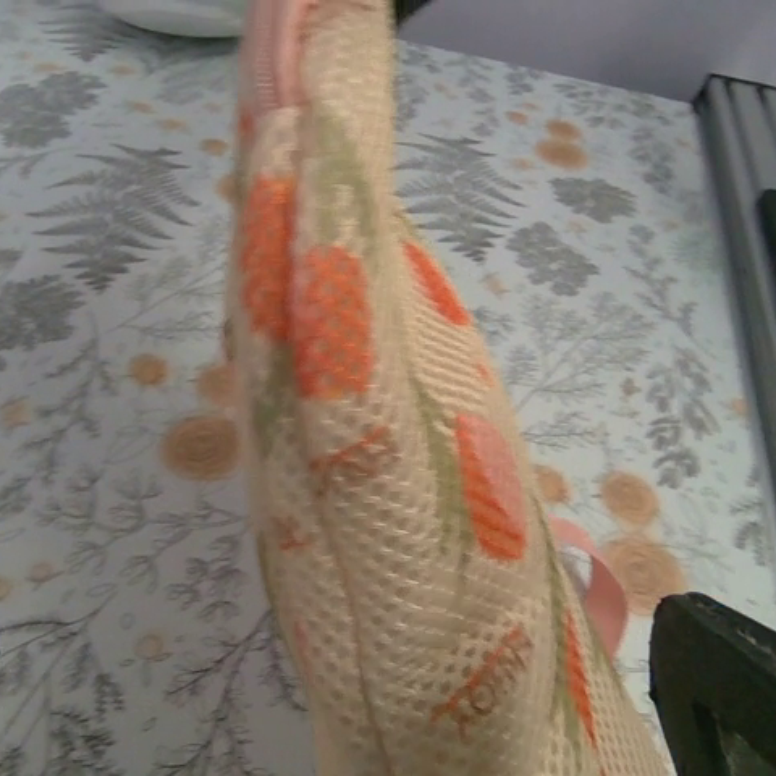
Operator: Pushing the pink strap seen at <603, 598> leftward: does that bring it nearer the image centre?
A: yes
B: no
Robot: A
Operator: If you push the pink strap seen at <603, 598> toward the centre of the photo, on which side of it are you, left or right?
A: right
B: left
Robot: A
